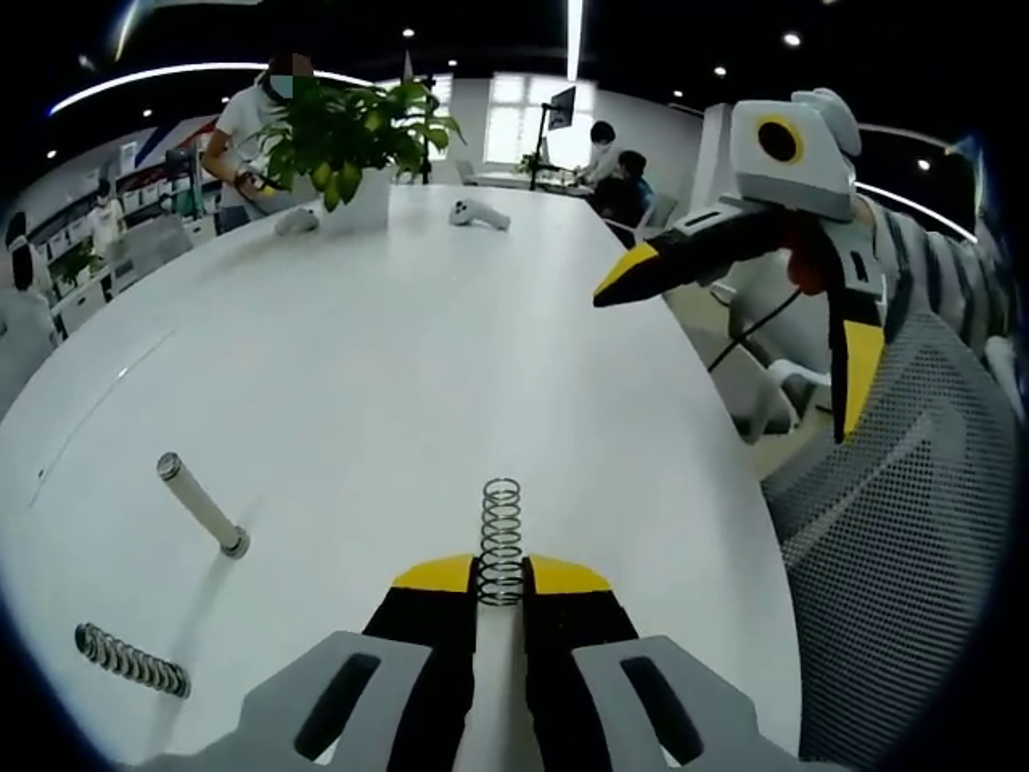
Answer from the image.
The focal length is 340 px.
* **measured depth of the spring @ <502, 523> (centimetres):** 14.3
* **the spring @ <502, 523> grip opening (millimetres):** 18
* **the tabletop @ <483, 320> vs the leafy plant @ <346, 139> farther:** leafy plant
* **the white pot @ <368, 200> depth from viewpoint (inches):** 20.6
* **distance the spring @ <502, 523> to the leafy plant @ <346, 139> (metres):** 0.610
